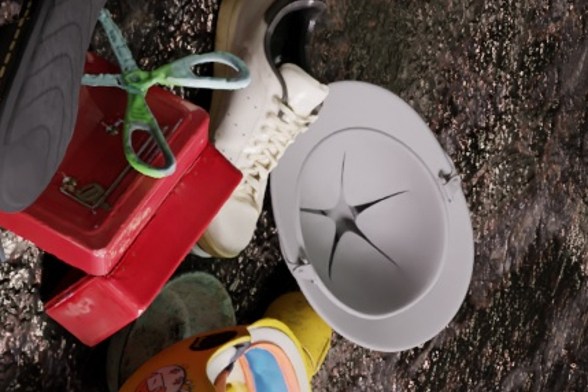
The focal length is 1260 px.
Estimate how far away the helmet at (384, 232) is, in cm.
121.9
